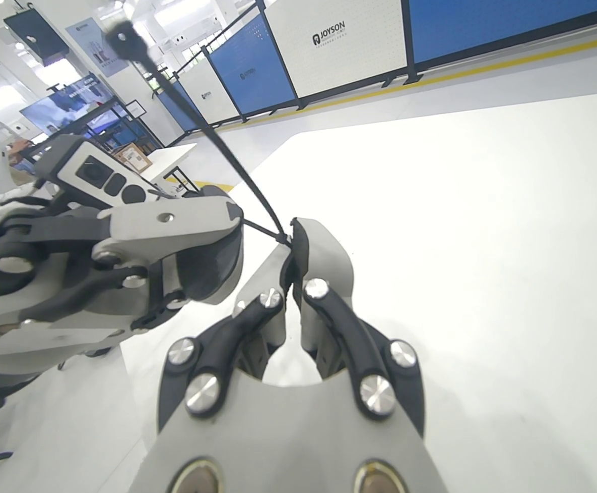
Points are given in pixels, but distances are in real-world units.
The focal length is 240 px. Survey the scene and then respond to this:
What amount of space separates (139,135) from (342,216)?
367.8 centimetres

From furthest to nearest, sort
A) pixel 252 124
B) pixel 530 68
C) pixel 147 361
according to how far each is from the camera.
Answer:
pixel 252 124, pixel 530 68, pixel 147 361

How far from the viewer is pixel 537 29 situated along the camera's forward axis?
52.05 inches

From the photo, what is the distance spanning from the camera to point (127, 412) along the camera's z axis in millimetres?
1105

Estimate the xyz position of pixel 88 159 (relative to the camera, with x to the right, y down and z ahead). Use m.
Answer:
(-0.136, -0.057, 0.144)

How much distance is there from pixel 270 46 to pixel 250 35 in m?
0.244

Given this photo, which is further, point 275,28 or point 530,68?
point 275,28

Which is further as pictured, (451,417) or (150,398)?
(150,398)

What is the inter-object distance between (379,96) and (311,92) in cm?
85.7

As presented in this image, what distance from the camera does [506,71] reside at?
1.359 meters

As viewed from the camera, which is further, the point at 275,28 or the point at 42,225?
the point at 275,28

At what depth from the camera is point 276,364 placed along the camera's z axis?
22.1 centimetres

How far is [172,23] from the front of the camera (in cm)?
406.5

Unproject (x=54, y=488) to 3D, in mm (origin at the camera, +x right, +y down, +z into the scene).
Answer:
(-1097, 1081, 1034)

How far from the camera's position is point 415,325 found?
19.3 centimetres

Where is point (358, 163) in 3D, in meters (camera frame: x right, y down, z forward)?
(0.103, -0.140, 0.373)

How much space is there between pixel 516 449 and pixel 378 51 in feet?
8.155

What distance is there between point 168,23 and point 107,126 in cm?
297.4

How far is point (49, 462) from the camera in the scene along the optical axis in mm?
1134

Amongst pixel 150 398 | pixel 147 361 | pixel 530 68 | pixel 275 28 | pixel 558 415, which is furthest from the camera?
pixel 275 28

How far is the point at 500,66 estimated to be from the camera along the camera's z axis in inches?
55.71

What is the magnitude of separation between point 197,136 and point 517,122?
4.236 meters

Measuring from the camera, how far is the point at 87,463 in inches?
40.96
